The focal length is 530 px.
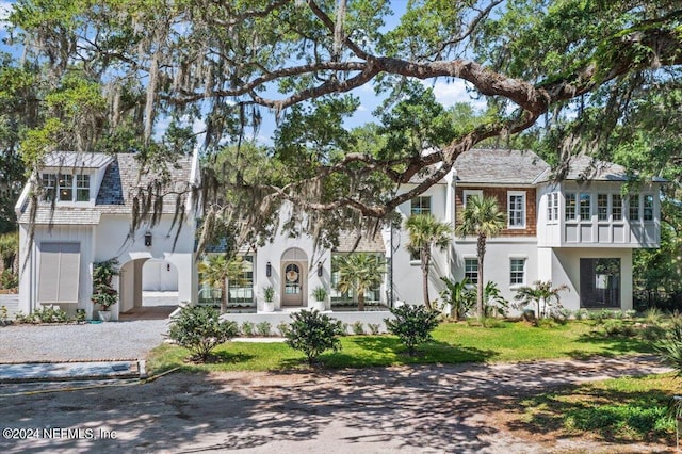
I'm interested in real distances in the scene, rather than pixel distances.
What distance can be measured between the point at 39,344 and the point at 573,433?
45.8ft

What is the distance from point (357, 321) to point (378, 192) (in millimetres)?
6247

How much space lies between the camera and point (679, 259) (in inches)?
848

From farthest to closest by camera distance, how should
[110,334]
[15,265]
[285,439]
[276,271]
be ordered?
[15,265]
[276,271]
[110,334]
[285,439]

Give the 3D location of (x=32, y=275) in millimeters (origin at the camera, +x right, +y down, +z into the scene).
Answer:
(-10857, 1706, 18797)

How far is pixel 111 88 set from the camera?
28.2ft

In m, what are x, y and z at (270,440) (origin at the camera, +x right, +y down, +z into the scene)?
(-1.04, 3.15, 7.86)

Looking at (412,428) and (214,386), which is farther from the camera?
(214,386)

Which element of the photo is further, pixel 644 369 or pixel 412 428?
pixel 644 369

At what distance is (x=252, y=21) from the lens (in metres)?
9.92

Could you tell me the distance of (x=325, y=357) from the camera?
1393 cm

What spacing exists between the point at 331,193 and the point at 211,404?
18.7ft

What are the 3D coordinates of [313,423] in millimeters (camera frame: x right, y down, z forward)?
(-445, 3221, 8750)

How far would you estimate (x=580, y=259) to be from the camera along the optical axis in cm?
2352

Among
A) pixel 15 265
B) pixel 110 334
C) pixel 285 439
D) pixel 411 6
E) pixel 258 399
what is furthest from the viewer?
pixel 15 265

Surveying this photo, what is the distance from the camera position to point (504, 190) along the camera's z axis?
22562 millimetres

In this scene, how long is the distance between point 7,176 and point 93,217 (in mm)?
5732

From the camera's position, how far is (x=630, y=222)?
70.6 feet

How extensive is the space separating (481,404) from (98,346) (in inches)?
419

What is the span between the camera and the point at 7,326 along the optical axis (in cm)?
1812

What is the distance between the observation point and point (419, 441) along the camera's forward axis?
7898 millimetres

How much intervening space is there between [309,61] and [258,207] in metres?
3.21

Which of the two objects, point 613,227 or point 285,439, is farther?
point 613,227
